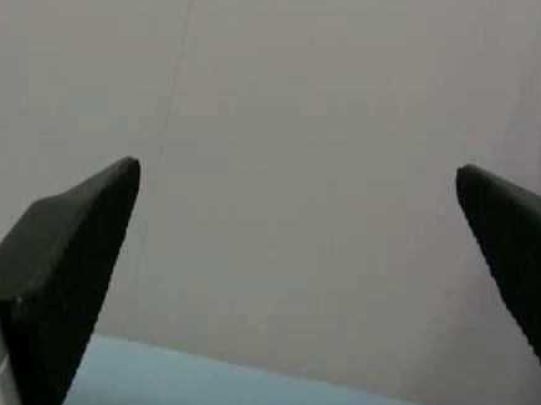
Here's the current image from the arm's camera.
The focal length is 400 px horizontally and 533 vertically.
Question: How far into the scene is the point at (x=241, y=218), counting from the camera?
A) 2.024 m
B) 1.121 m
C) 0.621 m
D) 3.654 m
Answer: C

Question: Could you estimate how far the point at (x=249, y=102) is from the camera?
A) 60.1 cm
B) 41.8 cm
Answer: A

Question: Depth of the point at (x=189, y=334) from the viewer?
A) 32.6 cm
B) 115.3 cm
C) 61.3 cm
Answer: C

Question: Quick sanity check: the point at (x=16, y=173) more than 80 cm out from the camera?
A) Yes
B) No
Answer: B

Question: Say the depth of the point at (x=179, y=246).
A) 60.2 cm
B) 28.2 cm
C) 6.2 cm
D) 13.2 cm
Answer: A

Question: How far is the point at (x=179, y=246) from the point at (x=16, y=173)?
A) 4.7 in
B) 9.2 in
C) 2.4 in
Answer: B

